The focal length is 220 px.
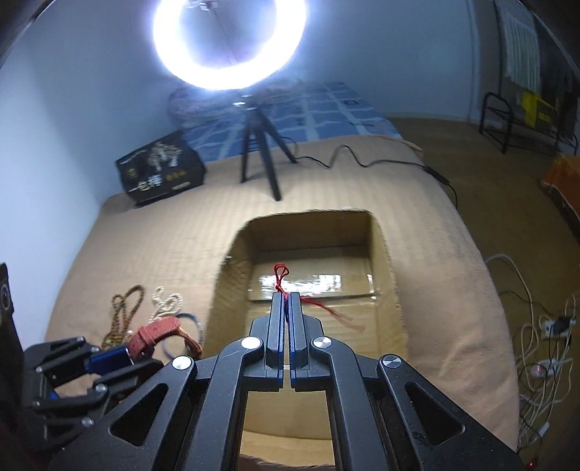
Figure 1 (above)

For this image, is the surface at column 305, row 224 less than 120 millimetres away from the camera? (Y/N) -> N.
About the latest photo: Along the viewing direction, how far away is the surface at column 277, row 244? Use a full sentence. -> Relative to the camera, the surface at column 277, row 244 sits at a depth of 306 millimetres.
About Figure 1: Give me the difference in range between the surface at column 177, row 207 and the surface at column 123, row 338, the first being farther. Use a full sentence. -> The difference in camera distance, the surface at column 177, row 207 minus the surface at column 123, row 338, is 209 millimetres.
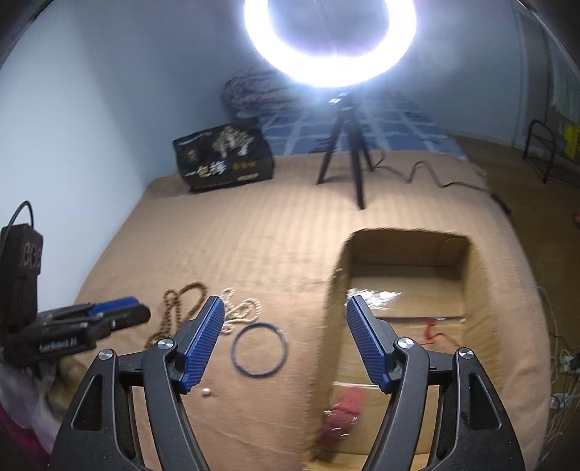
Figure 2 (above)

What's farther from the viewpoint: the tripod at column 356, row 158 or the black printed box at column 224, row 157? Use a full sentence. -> Depth comparison of the tripod at column 356, row 158 and the black printed box at column 224, row 157: the farther is the black printed box.
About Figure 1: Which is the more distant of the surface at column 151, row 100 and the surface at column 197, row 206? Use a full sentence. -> Between the surface at column 151, row 100 and the surface at column 197, row 206, the one lying at greater depth is the surface at column 151, row 100.
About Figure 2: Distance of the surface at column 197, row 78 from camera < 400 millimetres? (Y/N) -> N.
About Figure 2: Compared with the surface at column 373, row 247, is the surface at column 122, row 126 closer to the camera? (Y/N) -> N.
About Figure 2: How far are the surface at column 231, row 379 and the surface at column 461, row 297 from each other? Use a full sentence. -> Between the surface at column 231, row 379 and the surface at column 461, row 297, the distance is 300 millimetres.
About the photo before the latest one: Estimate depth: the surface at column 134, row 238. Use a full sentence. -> The picture puts the surface at column 134, row 238 at a depth of 440 millimetres.
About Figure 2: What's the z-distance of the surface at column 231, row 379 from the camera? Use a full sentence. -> The distance from the camera to the surface at column 231, row 379 is 223 millimetres.
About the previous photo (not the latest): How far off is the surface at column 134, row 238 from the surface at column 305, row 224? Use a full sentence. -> Going straight from the surface at column 305, row 224 to the surface at column 134, row 238 covers 414 millimetres.
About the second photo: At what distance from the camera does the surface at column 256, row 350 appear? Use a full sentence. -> The surface at column 256, row 350 is at a depth of 245 millimetres.
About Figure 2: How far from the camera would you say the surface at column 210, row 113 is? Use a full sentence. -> From the lens, the surface at column 210, row 113 is about 928 millimetres away.
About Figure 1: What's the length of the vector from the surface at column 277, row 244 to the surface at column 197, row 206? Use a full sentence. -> A straight line from the surface at column 277, row 244 to the surface at column 197, row 206 would be 251 millimetres long.
